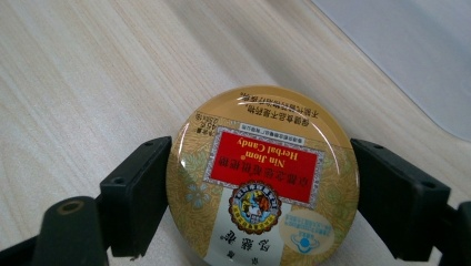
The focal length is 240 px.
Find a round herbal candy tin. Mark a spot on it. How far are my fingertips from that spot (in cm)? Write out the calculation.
Where the fingertips would meet: pixel (254, 146), depth ≈ 11.2 cm
Round herbal candy tin: pixel (262, 172), depth ≈ 8.8 cm
Ahead = object depth - fingertip depth = 8.8 - 11.2 = -2.4 cm
Right of the fingertips ≈ 0.1 cm
Down from the fingertips ≈ 0.8 cm
Total distance = √(ahead² + right² + down²) = √((-2.4)² + 0.1² + 0.8²) = 2.5 cm
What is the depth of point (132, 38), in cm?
12.5
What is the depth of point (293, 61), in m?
0.123
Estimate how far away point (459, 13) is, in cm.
12.9
